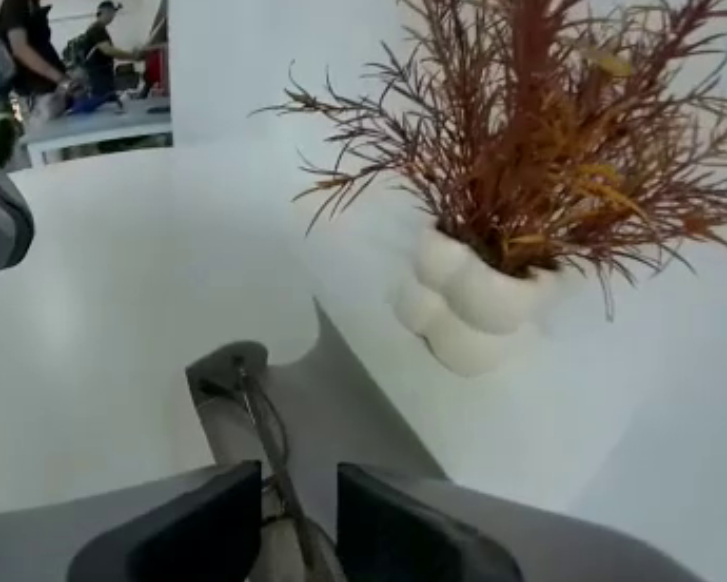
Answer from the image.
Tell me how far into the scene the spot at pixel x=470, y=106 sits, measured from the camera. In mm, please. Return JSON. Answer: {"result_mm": 164}
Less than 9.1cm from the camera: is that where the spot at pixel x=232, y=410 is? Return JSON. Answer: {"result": false}
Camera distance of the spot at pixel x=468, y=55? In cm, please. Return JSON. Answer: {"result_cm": 15.9}
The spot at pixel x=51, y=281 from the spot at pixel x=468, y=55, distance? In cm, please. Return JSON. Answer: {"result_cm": 35.8}
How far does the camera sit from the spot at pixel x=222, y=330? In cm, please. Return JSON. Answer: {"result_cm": 20.3}
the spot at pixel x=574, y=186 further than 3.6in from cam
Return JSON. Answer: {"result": true}
